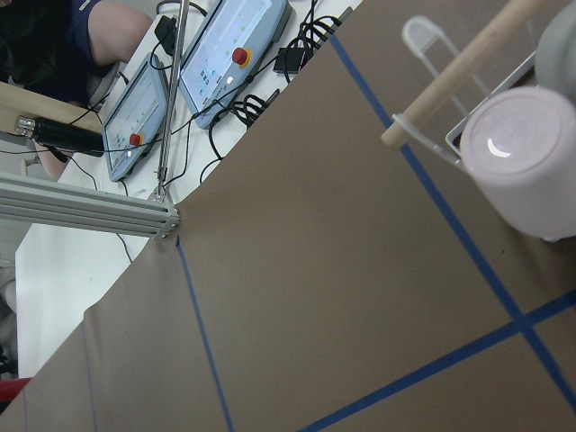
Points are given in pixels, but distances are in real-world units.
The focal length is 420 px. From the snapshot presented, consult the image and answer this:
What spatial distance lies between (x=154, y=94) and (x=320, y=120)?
636 mm

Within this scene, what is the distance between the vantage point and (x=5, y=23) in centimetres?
127.4

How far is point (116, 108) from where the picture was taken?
3.774 ft

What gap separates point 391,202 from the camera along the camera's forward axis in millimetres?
439

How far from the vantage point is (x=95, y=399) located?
0.83m

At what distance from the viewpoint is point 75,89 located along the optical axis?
1471 mm

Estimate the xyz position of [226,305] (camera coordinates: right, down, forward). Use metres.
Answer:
(-0.090, 0.130, 0.596)

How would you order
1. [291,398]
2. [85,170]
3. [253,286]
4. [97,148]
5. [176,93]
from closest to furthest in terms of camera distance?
1. [291,398]
2. [253,286]
3. [176,93]
4. [97,148]
5. [85,170]

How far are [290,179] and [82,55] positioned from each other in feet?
3.82

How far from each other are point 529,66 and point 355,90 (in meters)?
0.19

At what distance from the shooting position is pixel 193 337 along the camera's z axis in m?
0.64

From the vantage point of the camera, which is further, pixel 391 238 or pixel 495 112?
pixel 391 238

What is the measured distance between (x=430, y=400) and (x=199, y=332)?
363 mm

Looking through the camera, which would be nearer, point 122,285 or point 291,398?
point 291,398

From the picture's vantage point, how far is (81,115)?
49.26 inches

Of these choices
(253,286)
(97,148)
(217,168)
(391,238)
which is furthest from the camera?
(97,148)

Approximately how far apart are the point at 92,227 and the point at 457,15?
55.7cm

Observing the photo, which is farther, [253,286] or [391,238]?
[253,286]

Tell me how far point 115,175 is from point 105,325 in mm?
420

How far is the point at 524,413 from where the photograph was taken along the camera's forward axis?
32.8 centimetres

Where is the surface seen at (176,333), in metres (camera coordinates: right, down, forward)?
(-0.181, 0.191, 0.669)

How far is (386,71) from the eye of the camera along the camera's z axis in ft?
1.53

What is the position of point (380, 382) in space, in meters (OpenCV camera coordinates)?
(0.091, 0.168, 0.418)
